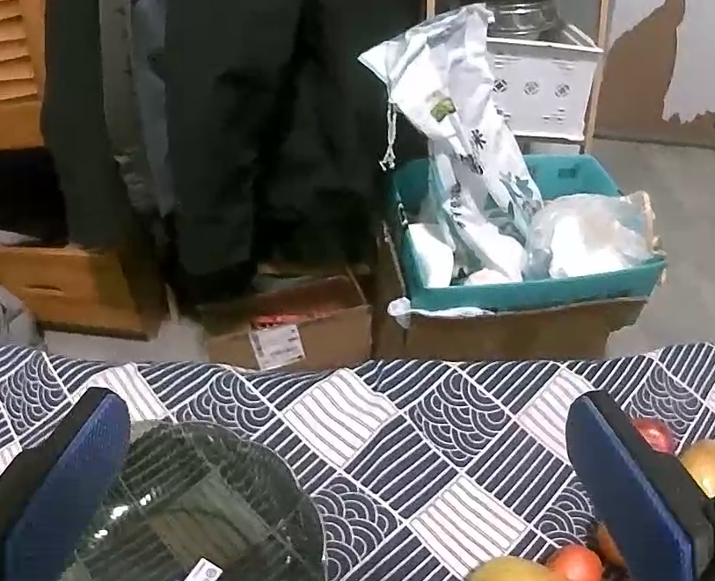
Q1. is the spot at pixel <474, 154> behind the spot at pixel <339, 517> depth-wise
A1. yep

Q2. What's the camera depth reading for the spot at pixel <317, 558>? Use mm.
A2. 368 mm

Q3. what is distance between the spot at pixel <200, 538> and the spot at pixel <209, 224>
Use mm.
A3. 389 mm

Q4. Estimate the distance from the camera to the spot at pixel <200, 538>. Use mm.
A4. 388 mm

